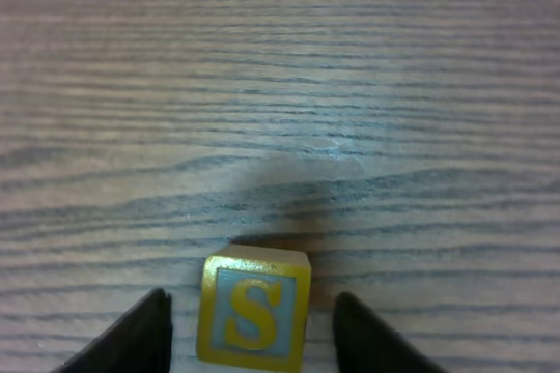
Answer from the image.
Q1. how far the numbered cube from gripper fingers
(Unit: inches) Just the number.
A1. 0.4

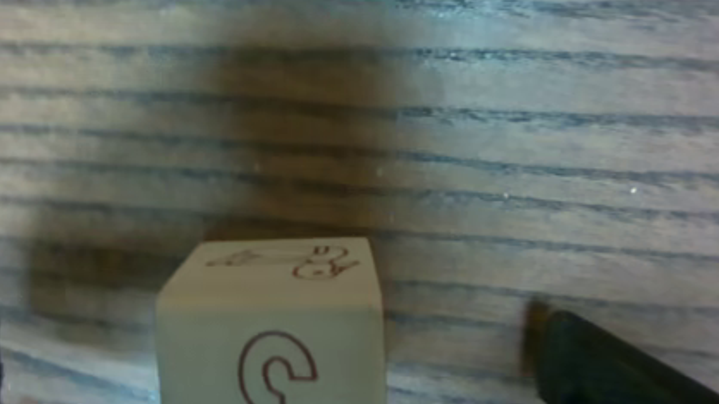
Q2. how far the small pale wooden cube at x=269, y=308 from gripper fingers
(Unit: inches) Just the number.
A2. 1.0

